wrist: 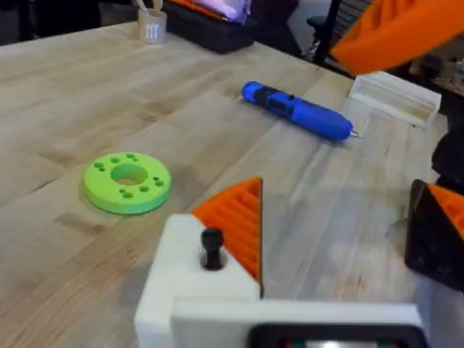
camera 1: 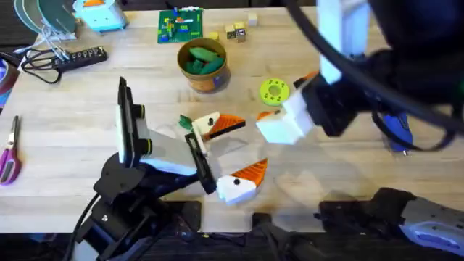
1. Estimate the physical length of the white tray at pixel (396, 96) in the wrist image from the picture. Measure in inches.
7.3 inches
